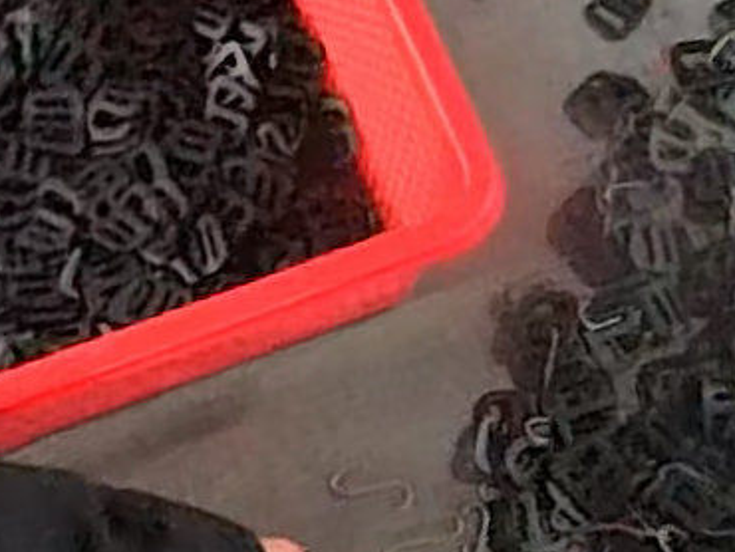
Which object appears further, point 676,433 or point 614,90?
point 614,90

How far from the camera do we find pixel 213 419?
0.53 meters

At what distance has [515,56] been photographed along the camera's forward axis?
0.60 meters

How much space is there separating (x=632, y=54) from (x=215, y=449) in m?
0.27

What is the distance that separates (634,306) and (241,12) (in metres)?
0.22

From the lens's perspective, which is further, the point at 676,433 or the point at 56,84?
the point at 56,84

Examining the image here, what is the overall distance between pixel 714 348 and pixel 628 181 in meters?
0.09

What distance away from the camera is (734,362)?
0.52 meters

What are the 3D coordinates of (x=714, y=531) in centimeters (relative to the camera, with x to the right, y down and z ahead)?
(13.6, 10.0, 48.9)

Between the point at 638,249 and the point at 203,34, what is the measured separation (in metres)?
0.22

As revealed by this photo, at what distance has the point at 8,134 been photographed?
1.853ft

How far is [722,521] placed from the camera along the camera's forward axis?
49.0 centimetres

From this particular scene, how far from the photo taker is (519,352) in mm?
537

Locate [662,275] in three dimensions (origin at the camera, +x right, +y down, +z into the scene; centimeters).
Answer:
(12.9, 0.0, 54.5)

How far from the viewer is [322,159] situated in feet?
1.81

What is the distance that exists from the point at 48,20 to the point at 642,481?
0.34 metres

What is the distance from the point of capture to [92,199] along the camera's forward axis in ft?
1.82

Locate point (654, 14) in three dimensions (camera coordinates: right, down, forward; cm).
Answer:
(13.9, -12.7, 60.2)

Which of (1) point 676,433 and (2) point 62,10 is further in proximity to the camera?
(2) point 62,10

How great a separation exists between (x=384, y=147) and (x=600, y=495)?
0.18 metres

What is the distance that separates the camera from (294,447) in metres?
0.53
